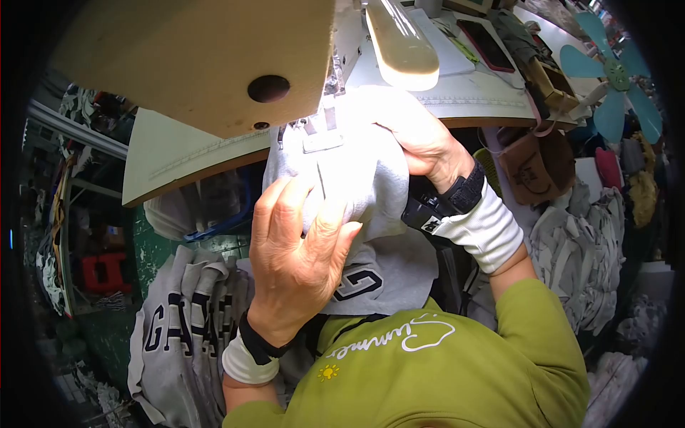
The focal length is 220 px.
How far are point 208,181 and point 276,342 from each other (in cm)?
64.2

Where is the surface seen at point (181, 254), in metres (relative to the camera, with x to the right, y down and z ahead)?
(-0.312, 0.075, 0.329)

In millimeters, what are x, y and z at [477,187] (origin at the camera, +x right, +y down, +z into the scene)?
(133, -28, 191)

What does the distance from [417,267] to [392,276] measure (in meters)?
0.069

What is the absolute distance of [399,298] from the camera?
36.9 centimetres

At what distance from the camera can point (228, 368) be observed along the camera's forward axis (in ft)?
0.660

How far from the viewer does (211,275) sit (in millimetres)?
337

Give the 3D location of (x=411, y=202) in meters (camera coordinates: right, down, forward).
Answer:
(0.077, -0.015, 0.244)

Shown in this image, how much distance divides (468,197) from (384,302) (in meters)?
0.248

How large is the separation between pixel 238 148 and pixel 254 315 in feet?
0.889

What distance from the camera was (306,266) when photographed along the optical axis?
5.63 inches

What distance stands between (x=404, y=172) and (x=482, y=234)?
123 mm

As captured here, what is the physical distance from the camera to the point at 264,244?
0.477 feet

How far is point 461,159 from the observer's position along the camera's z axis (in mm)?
185

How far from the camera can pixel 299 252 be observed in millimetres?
146

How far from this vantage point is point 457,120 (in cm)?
29.9

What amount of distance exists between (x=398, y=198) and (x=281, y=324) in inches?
6.42

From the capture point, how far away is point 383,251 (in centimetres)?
51.4
